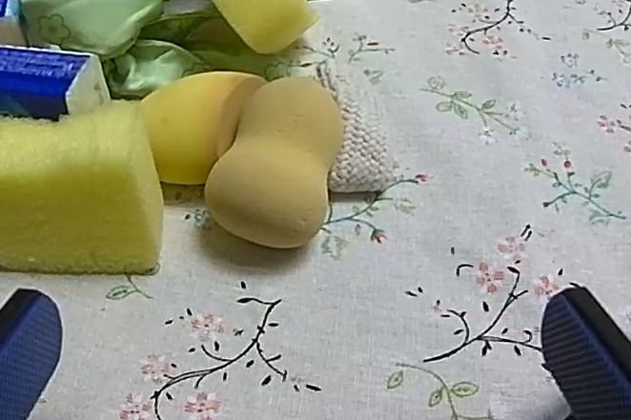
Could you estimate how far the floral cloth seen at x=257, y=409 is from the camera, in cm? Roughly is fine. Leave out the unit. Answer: 16
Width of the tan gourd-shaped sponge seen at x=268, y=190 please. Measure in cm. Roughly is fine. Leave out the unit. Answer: 3
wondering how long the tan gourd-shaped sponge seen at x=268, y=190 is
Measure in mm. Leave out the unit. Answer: 55
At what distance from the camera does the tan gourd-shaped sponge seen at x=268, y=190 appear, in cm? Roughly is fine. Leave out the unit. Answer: 17
